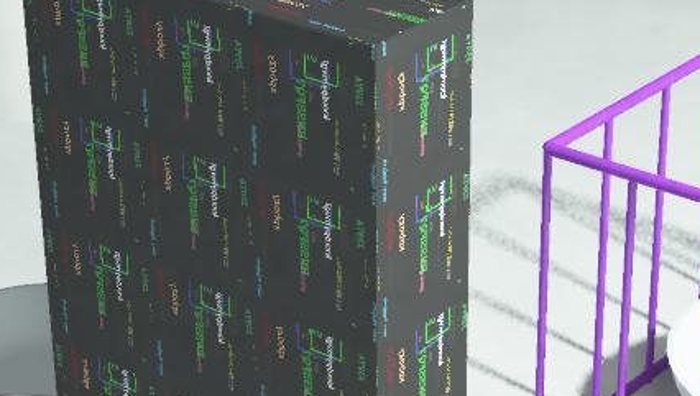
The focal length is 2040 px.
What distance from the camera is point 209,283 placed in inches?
32.61

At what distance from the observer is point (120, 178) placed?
0.841m

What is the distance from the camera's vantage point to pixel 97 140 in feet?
2.760

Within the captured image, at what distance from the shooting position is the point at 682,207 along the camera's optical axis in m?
1.267

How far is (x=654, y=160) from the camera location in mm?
1329

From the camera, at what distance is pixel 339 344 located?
0.792 meters

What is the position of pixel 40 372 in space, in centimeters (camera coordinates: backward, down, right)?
(-108.9, 9.4, -16.6)

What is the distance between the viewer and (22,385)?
107.7cm

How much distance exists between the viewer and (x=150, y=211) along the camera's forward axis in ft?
2.743

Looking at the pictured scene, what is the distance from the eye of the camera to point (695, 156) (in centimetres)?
133.3
